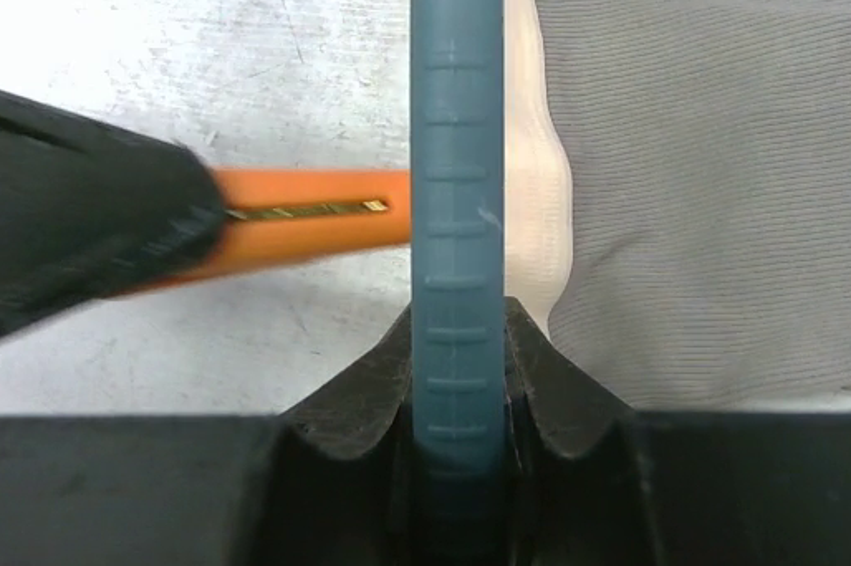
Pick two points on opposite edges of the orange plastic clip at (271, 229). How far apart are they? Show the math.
Real size ≈ 1.6 cm
Endpoints: (260, 169), (278, 265)
Size in the image = √((278 - 260)² + (265 - 169)²) = 98 px
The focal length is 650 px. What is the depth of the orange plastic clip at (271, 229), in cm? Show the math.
Depth = focal length · real size / size in the image = 650 · 1.6 / 98 = 10.6 cm
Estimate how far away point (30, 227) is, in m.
0.081
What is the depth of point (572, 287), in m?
0.189
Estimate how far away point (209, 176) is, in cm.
9.5
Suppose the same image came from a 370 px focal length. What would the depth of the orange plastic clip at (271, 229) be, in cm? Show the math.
Depth = focal length · real size / size in the image = 370 · 1.6 / 98 = 6.0 cm
